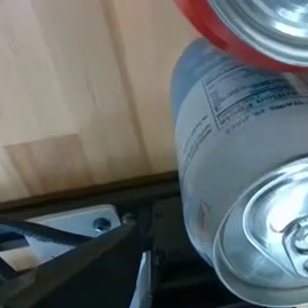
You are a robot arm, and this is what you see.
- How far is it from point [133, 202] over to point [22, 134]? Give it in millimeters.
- 66mm
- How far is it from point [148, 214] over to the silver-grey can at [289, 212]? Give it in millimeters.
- 127mm
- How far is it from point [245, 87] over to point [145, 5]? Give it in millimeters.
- 92mm
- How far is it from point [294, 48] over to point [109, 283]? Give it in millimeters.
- 69mm
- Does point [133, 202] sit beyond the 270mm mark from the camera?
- nope
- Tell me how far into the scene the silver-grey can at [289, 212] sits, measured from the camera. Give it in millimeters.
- 87mm
